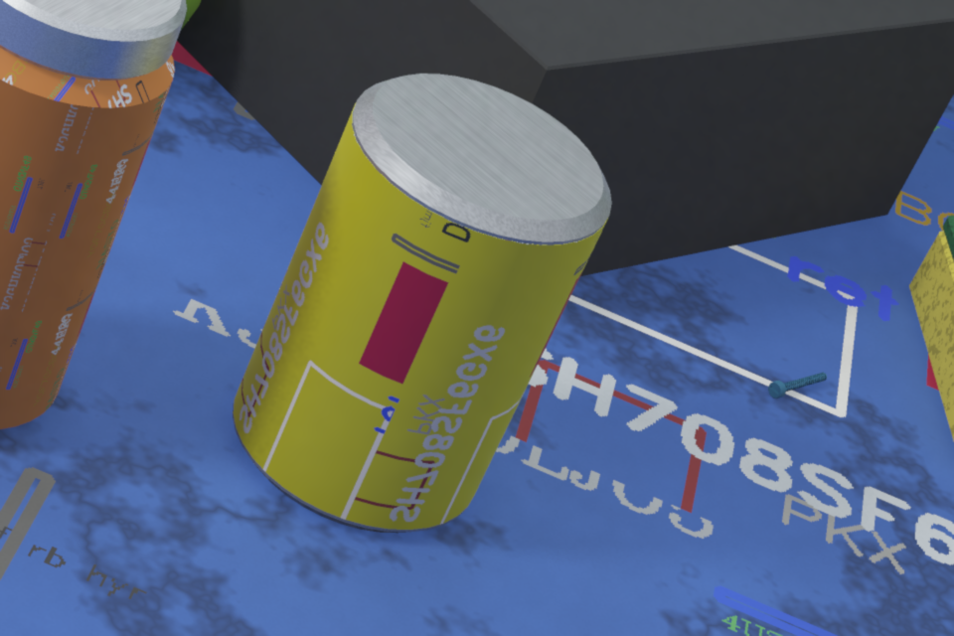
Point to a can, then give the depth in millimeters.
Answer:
[418,301], 710 millimeters

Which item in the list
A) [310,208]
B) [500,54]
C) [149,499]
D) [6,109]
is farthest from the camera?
[310,208]

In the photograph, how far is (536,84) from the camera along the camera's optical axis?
820 mm

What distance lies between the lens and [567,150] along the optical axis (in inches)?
29.11

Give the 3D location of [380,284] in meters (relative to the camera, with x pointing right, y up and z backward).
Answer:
(-0.025, 0.009, -0.712)

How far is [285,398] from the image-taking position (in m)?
0.74

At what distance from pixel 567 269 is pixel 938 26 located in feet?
0.96

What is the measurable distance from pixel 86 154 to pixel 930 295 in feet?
1.28

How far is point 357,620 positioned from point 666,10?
10.04 inches

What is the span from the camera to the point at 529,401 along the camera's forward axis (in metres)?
0.84

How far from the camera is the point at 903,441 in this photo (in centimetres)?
90.3

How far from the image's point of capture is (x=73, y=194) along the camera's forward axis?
2.234 ft

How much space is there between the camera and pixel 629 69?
84.6 cm

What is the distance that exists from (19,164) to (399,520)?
0.15 metres

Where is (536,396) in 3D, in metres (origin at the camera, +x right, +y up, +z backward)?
(0.018, -0.024, -0.843)

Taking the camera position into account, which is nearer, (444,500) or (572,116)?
(444,500)

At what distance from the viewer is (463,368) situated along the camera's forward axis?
2.371 ft

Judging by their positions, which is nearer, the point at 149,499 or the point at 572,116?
the point at 149,499
